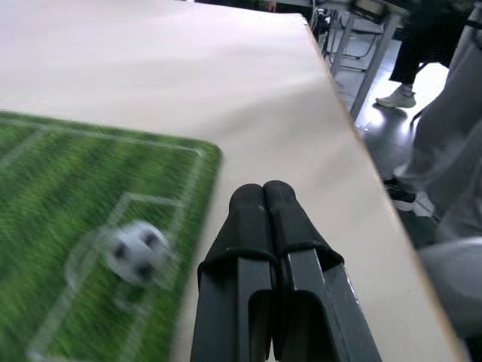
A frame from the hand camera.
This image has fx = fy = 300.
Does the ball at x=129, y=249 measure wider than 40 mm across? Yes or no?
no
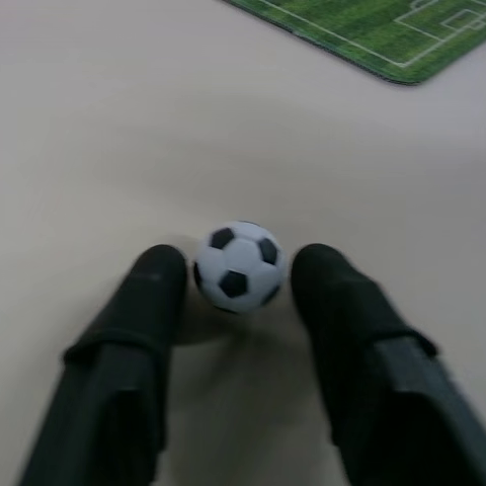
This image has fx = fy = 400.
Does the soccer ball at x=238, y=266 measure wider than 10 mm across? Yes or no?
yes
